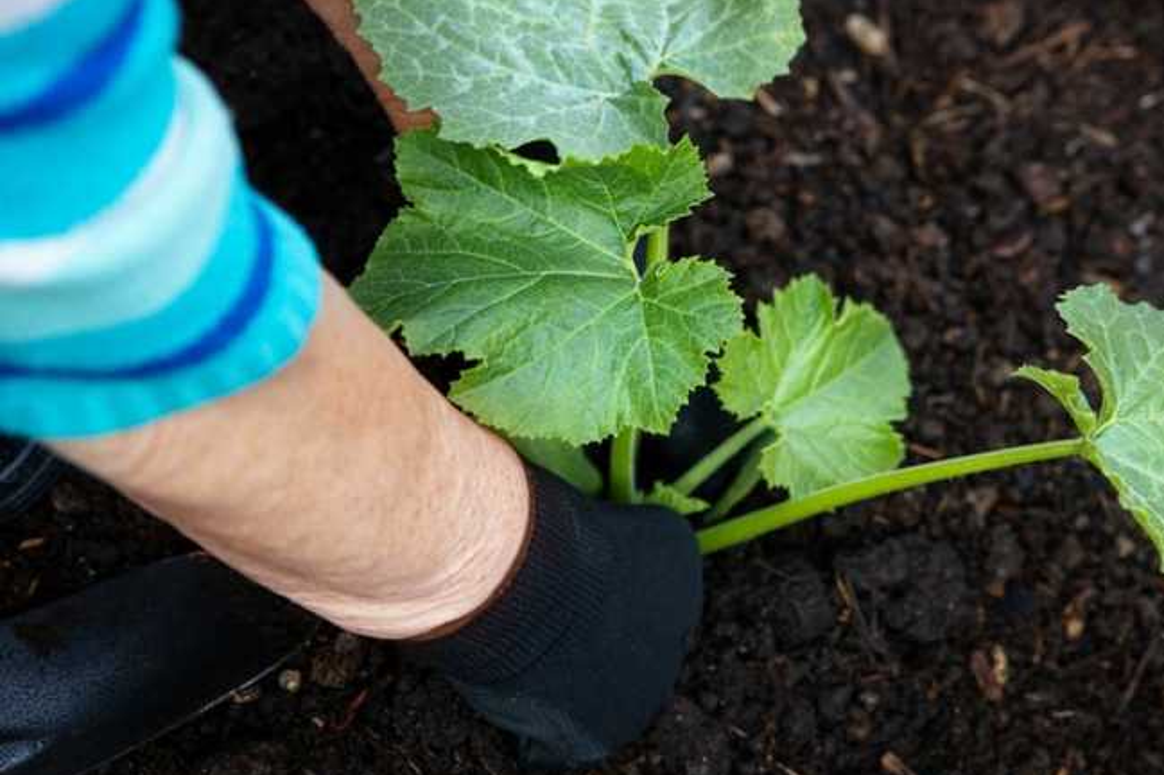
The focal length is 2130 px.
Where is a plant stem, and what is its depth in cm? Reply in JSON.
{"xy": [876, 488], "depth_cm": 75.7}
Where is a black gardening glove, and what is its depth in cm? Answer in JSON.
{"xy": [578, 626], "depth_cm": 75.0}
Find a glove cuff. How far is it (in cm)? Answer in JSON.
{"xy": [529, 594], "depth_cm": 72.6}
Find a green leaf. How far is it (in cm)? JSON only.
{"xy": [560, 13], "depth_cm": 76.3}
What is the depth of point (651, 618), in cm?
77.6
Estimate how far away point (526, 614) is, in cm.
72.8
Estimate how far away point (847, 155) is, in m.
0.97
